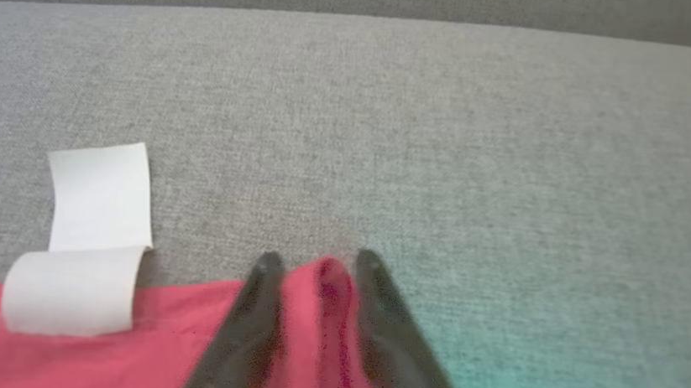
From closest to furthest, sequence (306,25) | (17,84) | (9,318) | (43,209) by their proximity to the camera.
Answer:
1. (9,318)
2. (43,209)
3. (17,84)
4. (306,25)

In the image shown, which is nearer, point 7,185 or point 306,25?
point 7,185

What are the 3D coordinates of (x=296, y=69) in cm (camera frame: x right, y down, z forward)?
(-1.7, -4.3, 14.7)

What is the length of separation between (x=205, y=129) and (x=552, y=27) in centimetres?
23.8

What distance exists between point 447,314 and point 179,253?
0.068 m

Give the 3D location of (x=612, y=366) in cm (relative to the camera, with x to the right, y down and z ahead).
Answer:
(6.2, 4.0, 9.7)

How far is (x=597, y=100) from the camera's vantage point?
151mm

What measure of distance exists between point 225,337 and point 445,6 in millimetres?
252

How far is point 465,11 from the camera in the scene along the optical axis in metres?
0.267

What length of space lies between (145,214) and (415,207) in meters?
0.073

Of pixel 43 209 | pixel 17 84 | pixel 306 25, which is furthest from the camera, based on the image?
pixel 306 25

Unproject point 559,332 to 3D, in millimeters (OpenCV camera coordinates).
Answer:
(51, 33, 100)

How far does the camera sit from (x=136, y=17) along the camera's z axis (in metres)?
0.170

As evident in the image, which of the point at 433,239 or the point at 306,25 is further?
the point at 306,25

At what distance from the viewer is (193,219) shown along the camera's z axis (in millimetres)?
107

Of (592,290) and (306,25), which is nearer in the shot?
(592,290)

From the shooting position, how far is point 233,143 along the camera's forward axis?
0.124 m

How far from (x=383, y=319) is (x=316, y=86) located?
89 millimetres

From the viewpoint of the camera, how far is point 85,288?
8.5 centimetres

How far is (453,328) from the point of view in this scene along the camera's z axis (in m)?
0.098

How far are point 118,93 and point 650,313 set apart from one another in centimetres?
16.6

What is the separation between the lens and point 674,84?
6.46 inches

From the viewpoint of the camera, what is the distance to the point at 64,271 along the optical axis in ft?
0.286
